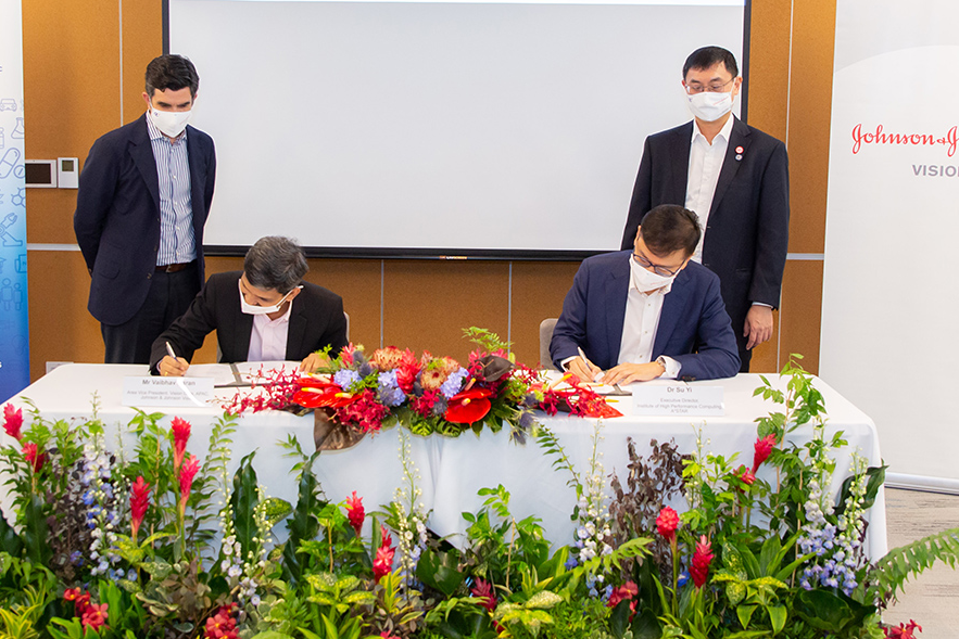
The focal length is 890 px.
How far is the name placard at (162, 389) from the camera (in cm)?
217.0
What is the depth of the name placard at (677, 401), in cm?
214.5
